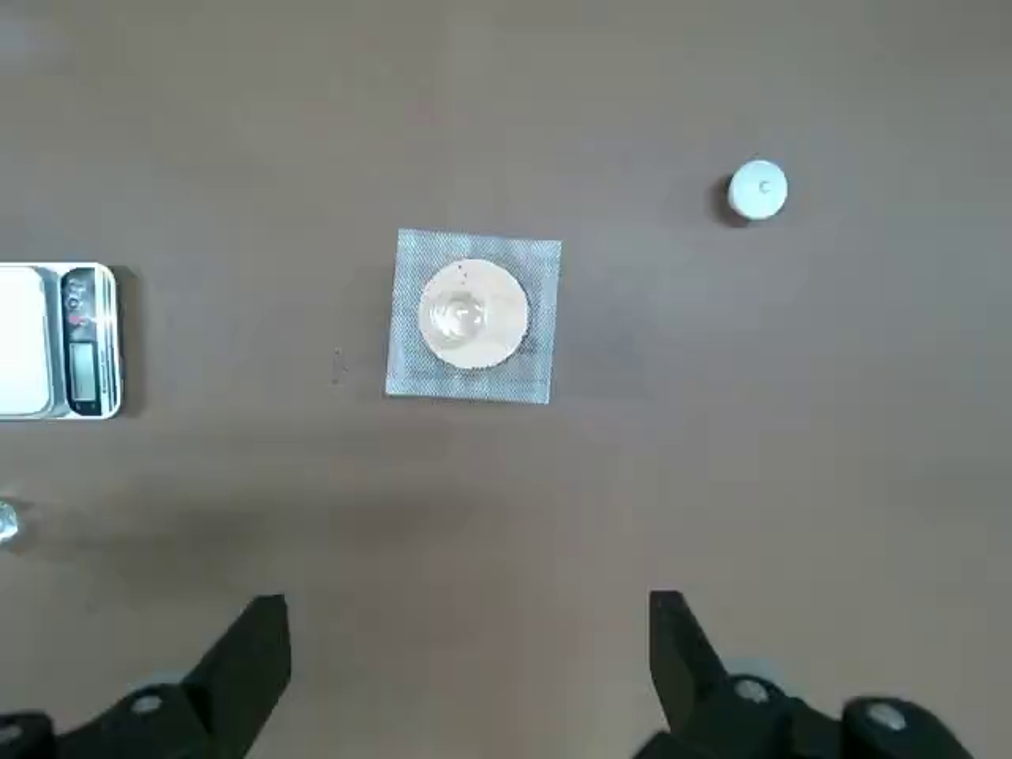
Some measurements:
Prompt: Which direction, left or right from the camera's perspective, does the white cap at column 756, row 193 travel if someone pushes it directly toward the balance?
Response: left

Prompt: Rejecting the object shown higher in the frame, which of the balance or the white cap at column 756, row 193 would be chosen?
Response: the balance

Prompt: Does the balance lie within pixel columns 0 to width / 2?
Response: yes

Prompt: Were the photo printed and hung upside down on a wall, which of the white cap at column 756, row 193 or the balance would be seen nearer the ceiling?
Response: the balance

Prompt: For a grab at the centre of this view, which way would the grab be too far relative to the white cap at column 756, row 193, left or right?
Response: left

